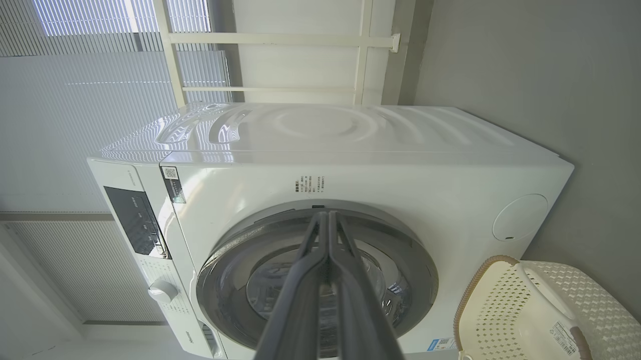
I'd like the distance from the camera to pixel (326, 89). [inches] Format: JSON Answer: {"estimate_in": 39.1}
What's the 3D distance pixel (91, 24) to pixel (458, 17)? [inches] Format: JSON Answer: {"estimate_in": 51.0}
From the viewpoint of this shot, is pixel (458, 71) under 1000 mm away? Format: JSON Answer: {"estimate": true}
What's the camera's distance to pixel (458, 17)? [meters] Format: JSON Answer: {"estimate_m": 0.635}
